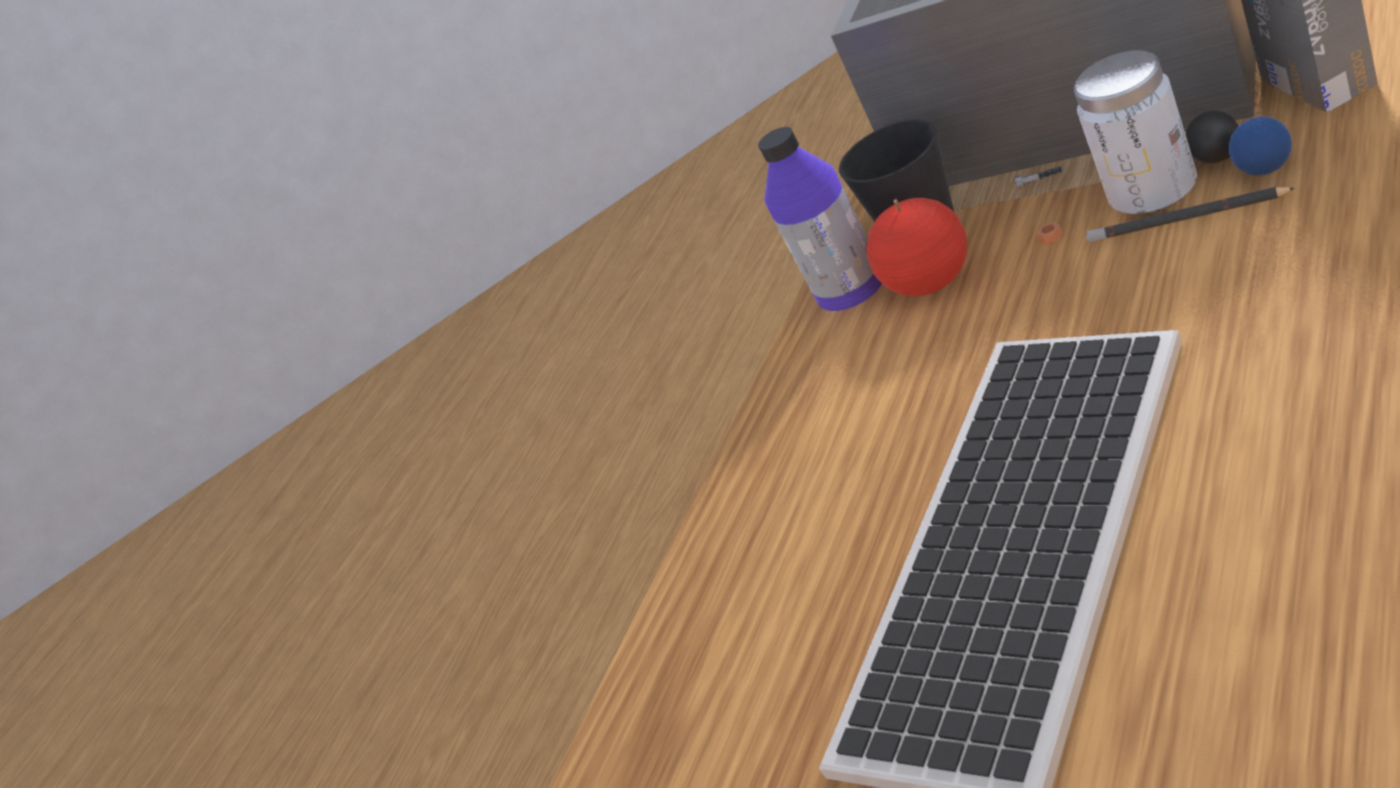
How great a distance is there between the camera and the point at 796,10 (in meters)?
3.59

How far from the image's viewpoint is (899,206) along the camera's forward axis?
1.01 m

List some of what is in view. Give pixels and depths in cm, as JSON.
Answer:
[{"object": "ball", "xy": [1210, 136], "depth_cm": 97.2}, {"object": "cup", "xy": [891, 157], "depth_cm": 112.5}]

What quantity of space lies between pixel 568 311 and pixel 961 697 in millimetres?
2612

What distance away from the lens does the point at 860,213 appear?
1.19 meters

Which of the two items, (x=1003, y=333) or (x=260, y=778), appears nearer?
(x=1003, y=333)

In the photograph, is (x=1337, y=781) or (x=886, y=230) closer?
(x=1337, y=781)

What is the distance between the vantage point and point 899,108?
3.657 ft

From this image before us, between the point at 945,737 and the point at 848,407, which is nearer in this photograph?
the point at 945,737

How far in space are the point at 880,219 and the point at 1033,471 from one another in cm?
28.9

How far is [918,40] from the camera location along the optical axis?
1.06m

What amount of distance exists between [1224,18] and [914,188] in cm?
26.2

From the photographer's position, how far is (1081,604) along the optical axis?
0.73m

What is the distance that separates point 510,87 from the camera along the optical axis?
337.9 cm

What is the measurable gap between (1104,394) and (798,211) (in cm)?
30.1

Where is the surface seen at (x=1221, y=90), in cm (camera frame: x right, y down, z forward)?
(41.0, -23.9, 101.3)

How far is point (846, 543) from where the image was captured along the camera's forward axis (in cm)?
87.3

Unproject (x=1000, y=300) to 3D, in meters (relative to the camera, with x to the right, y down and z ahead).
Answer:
(0.232, -0.072, 0.995)
